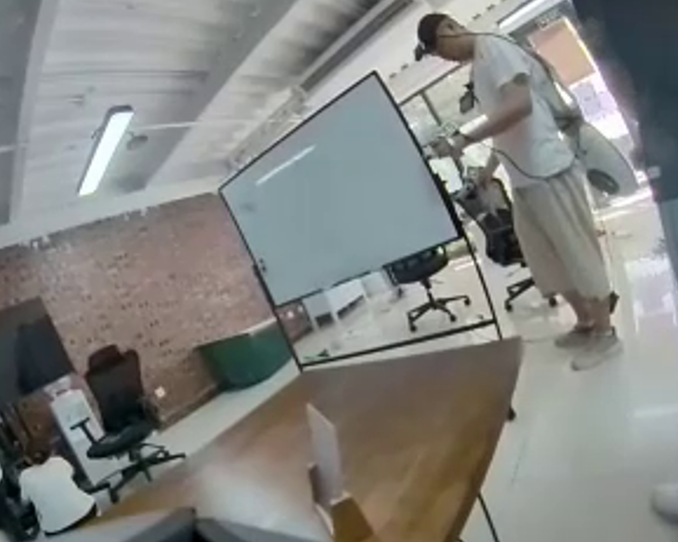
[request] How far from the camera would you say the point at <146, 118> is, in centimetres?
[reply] 309.3 centimetres
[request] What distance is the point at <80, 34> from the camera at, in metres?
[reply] 1.707 metres
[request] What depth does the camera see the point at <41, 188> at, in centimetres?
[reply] 278.4 centimetres
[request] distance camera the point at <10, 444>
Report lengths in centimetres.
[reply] 166.0 centimetres
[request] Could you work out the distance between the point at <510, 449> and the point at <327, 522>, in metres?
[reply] 1.453 metres
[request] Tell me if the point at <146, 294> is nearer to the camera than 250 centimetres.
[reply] no
